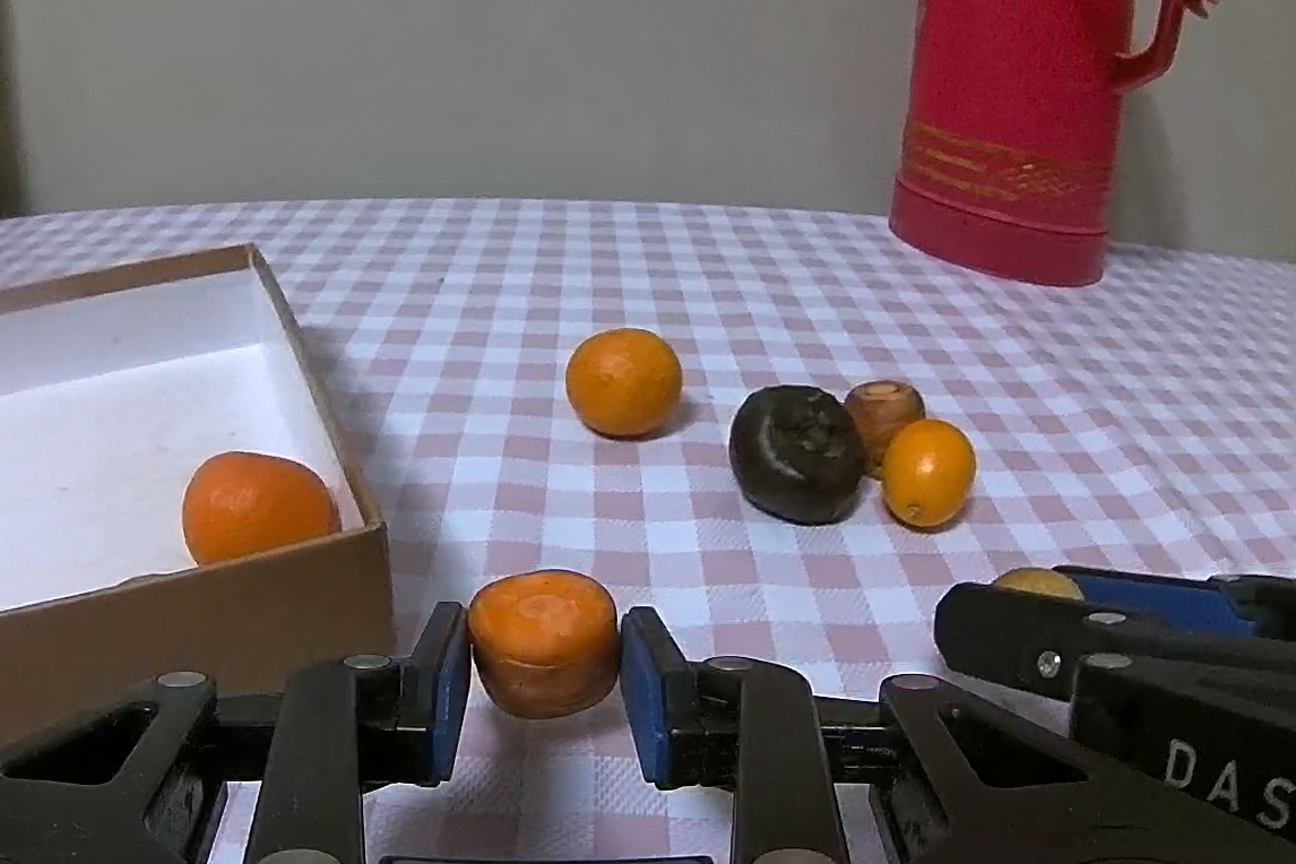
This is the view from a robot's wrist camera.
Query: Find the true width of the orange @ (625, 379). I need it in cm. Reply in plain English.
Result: The breadth of the orange @ (625, 379) is about 3.9 centimeters.
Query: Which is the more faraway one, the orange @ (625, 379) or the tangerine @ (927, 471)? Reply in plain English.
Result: When the orange @ (625, 379) and the tangerine @ (927, 471) are compared by camera distance, the farther is the orange.
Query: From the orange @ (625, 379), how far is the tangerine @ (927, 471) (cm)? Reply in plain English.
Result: The distance of the orange @ (625, 379) from the tangerine @ (927, 471) is about 10.0 centimeters.
